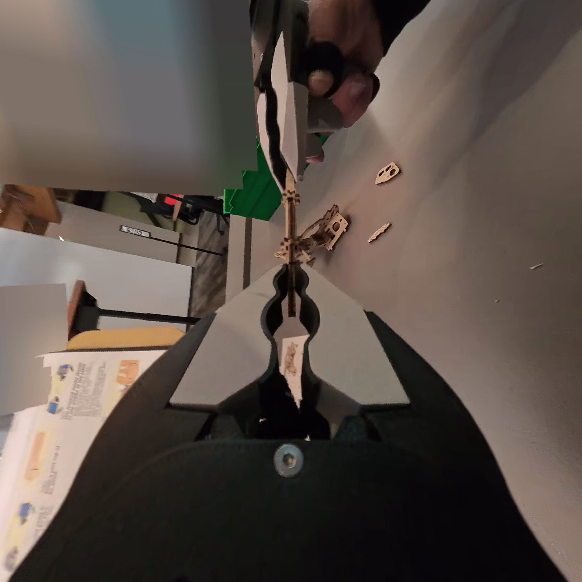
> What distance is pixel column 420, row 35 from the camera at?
28.5 cm
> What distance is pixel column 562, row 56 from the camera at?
17.5 cm
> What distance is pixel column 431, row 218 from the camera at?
23.9 cm
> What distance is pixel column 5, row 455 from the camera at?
36.1 cm
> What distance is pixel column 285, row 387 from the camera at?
38.7 cm
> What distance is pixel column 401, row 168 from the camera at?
27.8 cm
